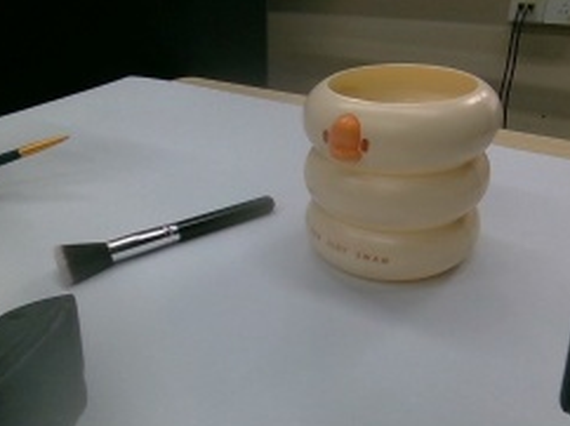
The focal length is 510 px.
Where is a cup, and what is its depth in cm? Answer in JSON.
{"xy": [401, 168], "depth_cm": 24.5}
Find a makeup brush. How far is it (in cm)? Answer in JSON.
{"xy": [163, 236], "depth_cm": 32.9}
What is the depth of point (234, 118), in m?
0.540
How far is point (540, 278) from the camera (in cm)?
28.6
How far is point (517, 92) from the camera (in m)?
1.400
